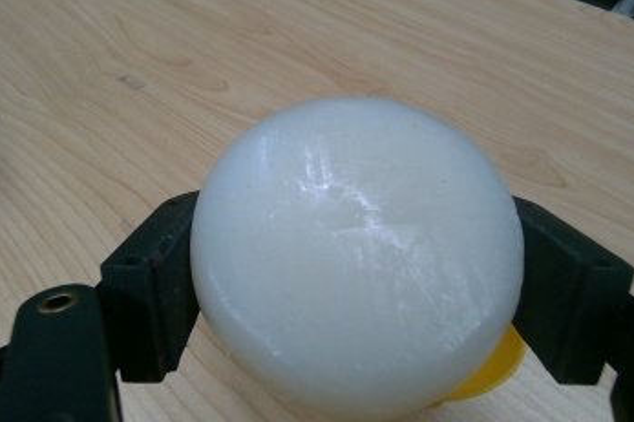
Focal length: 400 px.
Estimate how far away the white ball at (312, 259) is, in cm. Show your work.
Real size ≈ 6.3 cm
Opposite edges: (192, 259), (521, 259)
Size in pixels = 521 - 192 = 329 px
Distance = focal length · real size / size in pixels = 400 · 6.3 / 329 = 7.7 cm
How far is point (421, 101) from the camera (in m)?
0.26
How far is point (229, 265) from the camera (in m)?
0.07
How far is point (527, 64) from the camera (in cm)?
27.7
